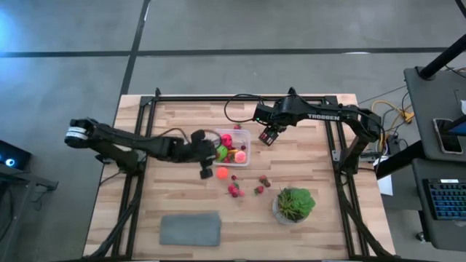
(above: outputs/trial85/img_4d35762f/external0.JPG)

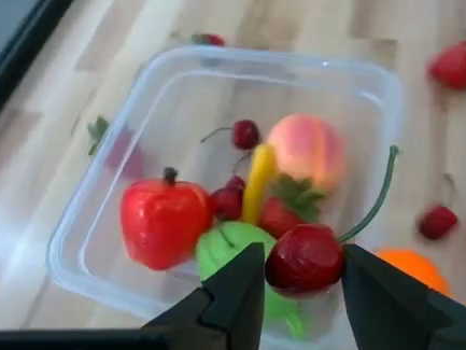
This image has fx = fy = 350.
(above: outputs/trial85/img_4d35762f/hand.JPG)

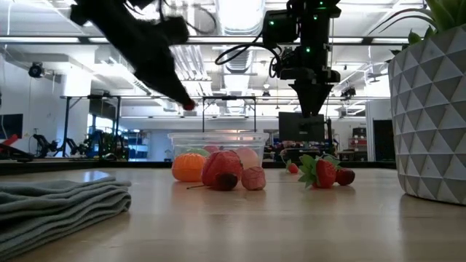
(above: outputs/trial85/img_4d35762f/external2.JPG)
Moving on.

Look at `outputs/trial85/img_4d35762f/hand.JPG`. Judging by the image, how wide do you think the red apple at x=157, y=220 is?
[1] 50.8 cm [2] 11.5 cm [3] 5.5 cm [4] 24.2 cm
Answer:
3
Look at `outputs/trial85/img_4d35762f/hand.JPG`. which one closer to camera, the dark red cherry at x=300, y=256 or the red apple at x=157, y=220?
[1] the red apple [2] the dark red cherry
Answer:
2
